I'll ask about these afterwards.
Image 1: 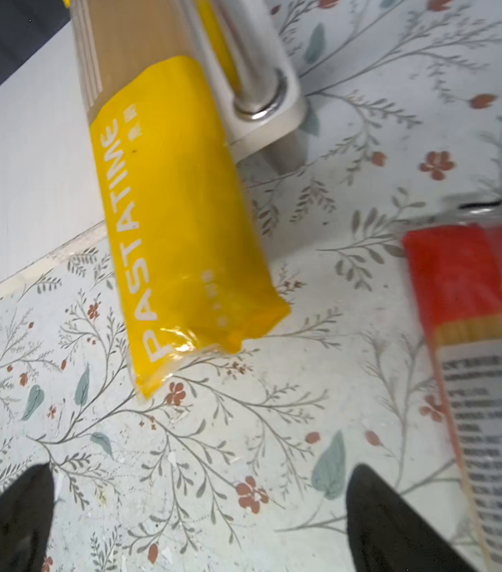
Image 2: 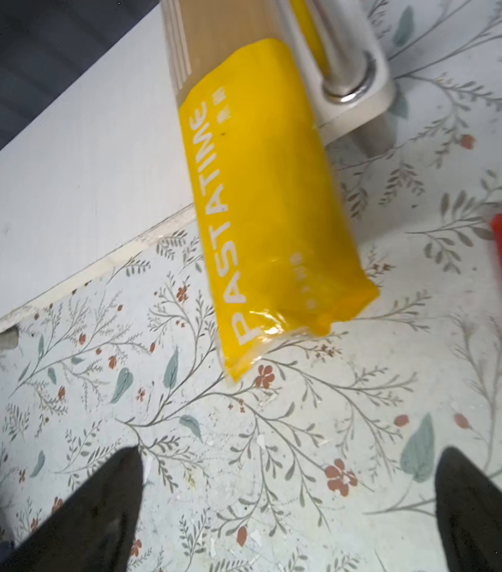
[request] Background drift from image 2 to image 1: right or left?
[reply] left
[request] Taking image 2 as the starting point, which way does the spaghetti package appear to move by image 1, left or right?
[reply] left
